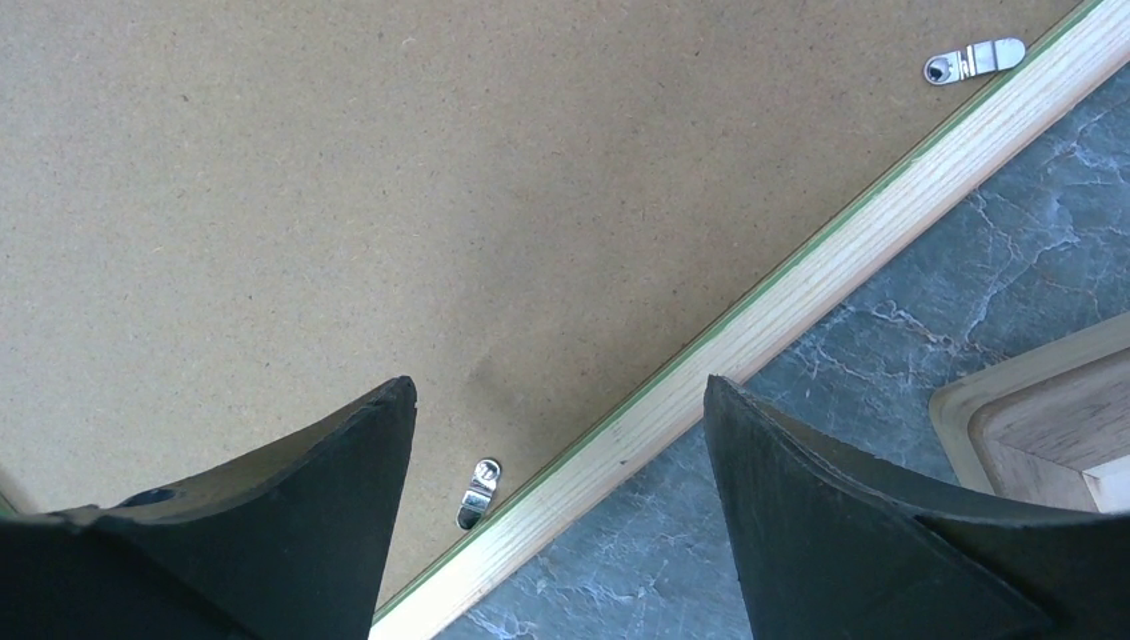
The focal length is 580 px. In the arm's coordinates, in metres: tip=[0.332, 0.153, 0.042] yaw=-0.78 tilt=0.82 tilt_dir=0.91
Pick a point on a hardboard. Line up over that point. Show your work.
Hardboard: pixel (343, 194)
Spot straight below the gripper: (567, 375)
Error right in the picture: about -0.069 m
Error up in the picture: about 0.054 m
Picture right, in the arm's axes = (cos(yaw), sin(yaw)) = (cos(-0.78), sin(-0.78)) = (0.711, -0.703)
Picture up, in the arm's axes = (-sin(yaw), cos(yaw)) = (0.703, 0.711)
Move = error right * picture right + error up * picture up = -0.069 * (0.711, -0.703) + 0.054 * (0.703, 0.711) = (-0.011, 0.087) m
Goal = tip + move = (0.332, 0.153) + (-0.011, 0.087) = (0.321, 0.240) m
Length of the move = sqrt((-0.011)^2 + 0.087^2) = 0.088 m
Lined up before the move (within 0.02 m)? 0.088 >= 0.02, so no
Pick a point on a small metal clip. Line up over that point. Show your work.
Small metal clip: pixel (998, 54)
Spot straight below the gripper: (567, 375)
Error right in the picture: about 0.110 m
Error up in the picture: about 0.084 m
Picture right, in the arm's axes = (cos(yaw), sin(yaw)) = (cos(-0.78), sin(-0.78)) = (0.711, -0.703)
Picture up, in the arm's axes = (-sin(yaw), cos(yaw)) = (0.703, 0.711)
Move = error right * picture right + error up * picture up = 0.110 * (0.711, -0.703) + 0.084 * (0.703, 0.711) = (0.137, -0.018) m
Goal = tip + move = (0.332, 0.153) + (0.137, -0.018) = (0.469, 0.135) m
Length of the move = sqrt(0.137^2 + (-0.018)^2) = 0.138 m
Lined up before the move (within 0.02 m)? 0.138 >= 0.02, so no
